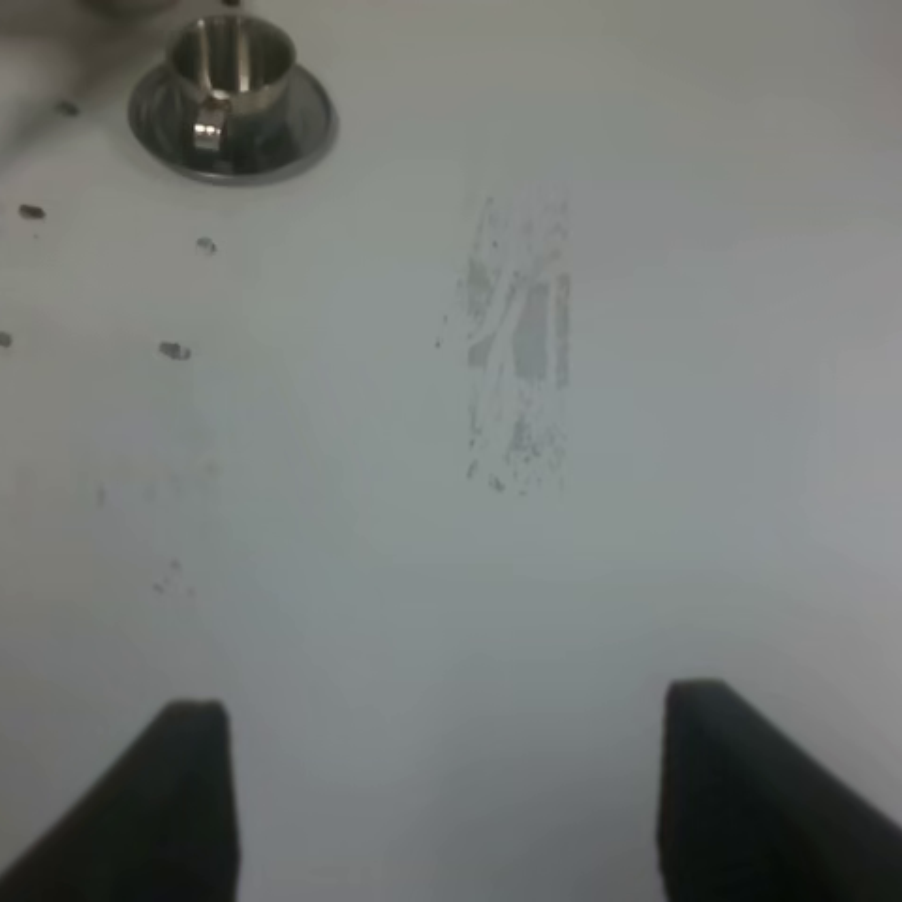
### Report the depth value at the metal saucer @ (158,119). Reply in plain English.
The camera sees the metal saucer @ (158,119) at a depth of 561 mm.

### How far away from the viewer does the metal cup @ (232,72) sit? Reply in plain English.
The picture puts the metal cup @ (232,72) at a depth of 565 mm.

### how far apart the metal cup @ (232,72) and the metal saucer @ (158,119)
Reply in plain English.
A straight line from the metal cup @ (232,72) to the metal saucer @ (158,119) would be 43 mm long.

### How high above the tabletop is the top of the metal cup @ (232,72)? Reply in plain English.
Measured up from the tabletop, the highest point of the metal cup @ (232,72) is at 40 mm.

